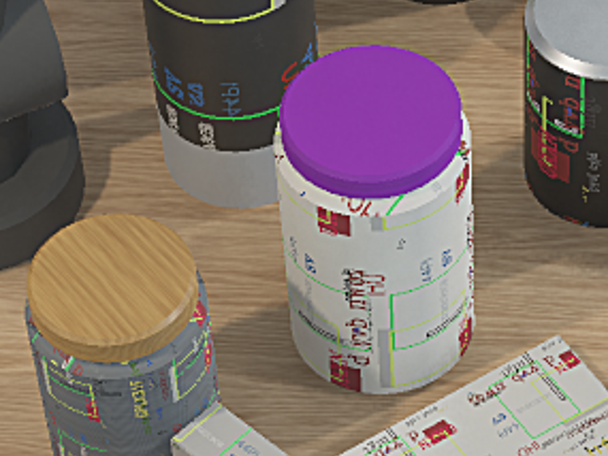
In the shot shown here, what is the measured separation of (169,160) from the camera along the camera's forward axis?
4.706 ft

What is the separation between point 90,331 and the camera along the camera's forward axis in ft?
3.988

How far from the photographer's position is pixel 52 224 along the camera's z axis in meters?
1.407

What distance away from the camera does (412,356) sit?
1.331 metres

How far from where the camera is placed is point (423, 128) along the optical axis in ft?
4.123

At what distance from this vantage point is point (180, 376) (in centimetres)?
124.0

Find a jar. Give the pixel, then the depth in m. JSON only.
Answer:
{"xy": [376, 218], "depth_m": 1.255}
